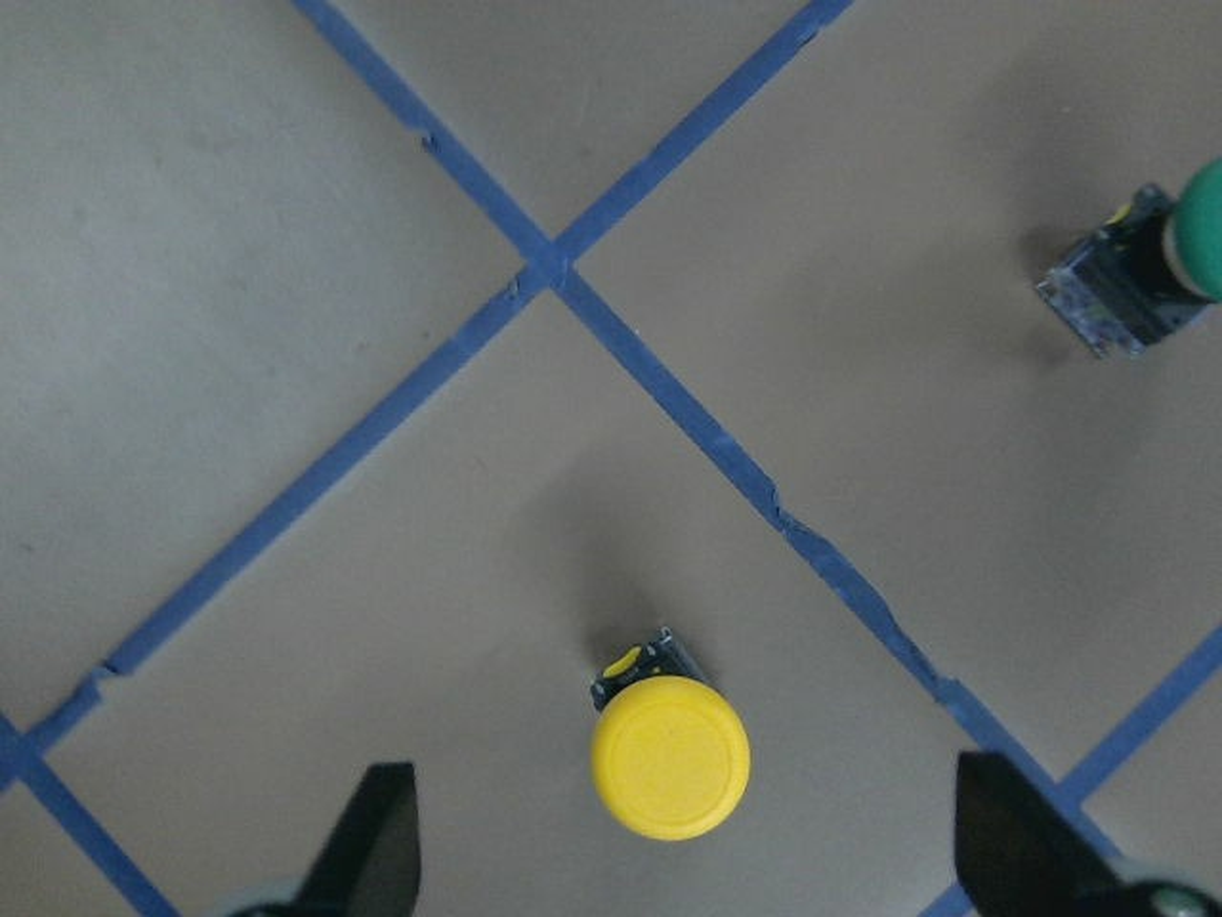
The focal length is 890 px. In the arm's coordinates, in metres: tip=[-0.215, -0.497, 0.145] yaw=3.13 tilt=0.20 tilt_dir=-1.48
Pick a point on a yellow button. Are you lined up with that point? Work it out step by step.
Yellow button: at (669, 761)
Going straight down, the gripper lands at: (667, 699)
Gap right in the picture ≈ 0.000 m
Gap up in the picture ≈ -0.016 m
Picture right, in the arm's axes = (cos(yaw), sin(yaw)) = (cos(3.13), sin(3.13)) = (-1.000, 0.012)
Picture up, in the arm's axes = (-sin(yaw), cos(yaw)) = (-0.012, -1.000)
Move = gap right × picture right + gap up × picture up = 0.000 × (-1.000, 0.012) + (-0.016) × (-0.012, -1.000) = (0.000, 0.016) m
Target = tip + move = (-0.215, -0.497) + (0.000, 0.016) = (-0.215, -0.481) m
Distance to move = √(0.000² + 0.016²) = 0.016 m
Lined up (within 0.02 m)? 0.016 < 0.02, so yes
